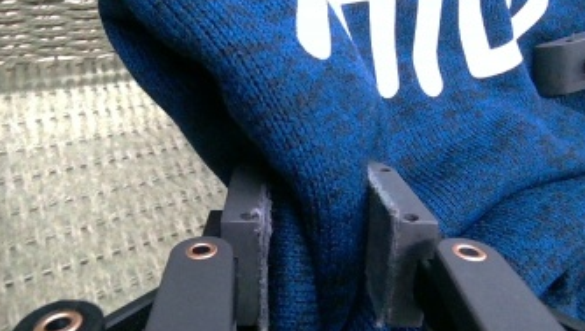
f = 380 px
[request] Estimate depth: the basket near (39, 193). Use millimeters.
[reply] Approx. 265 millimeters.
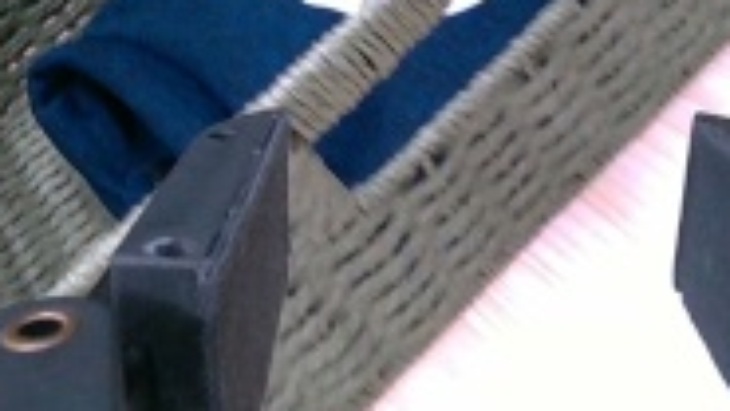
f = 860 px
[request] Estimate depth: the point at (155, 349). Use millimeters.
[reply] Approx. 73 millimeters.
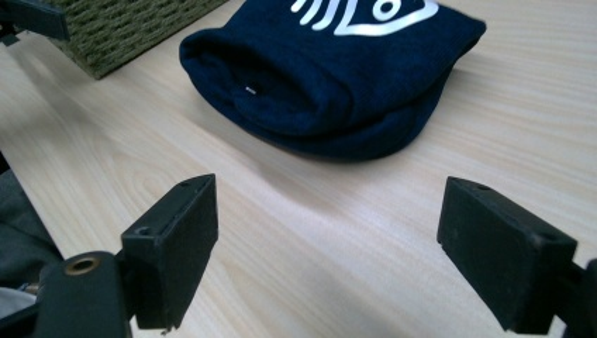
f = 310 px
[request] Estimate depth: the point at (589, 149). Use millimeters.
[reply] Approx. 175 millimeters.
